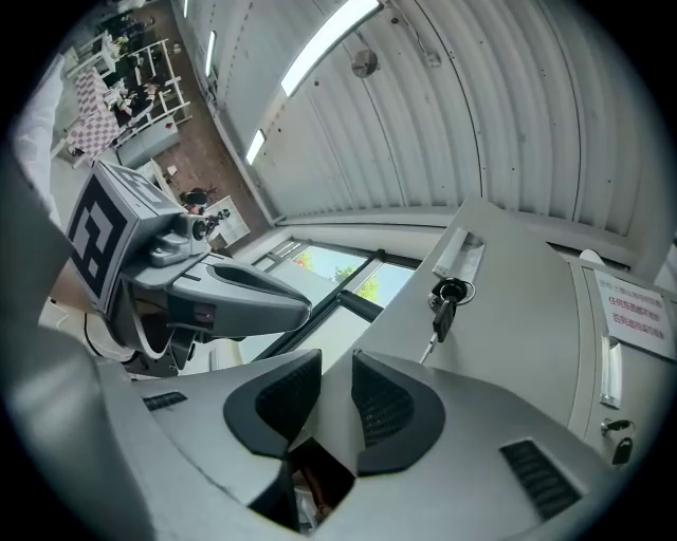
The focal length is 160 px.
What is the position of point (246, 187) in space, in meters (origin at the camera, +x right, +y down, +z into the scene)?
(-2.368, -2.162, 3.566)

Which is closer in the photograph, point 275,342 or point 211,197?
point 275,342

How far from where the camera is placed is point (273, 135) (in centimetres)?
212.4

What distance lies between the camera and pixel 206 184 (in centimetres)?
294.4

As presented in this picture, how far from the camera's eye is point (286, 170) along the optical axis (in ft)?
8.451

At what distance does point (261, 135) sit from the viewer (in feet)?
5.819

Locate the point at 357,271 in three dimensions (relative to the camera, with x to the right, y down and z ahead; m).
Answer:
(0.190, 0.007, 1.580)

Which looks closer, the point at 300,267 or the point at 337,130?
the point at 337,130

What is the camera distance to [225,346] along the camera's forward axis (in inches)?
60.79

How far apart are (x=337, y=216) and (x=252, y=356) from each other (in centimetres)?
191.8

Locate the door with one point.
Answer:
[509, 308]

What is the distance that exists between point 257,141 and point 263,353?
288.4cm

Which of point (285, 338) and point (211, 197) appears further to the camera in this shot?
point (211, 197)

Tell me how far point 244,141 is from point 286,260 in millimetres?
2999

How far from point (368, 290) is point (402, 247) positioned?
51.8 centimetres

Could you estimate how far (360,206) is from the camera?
192.2 centimetres

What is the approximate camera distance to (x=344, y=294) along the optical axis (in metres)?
1.370

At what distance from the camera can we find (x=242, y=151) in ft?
10.029
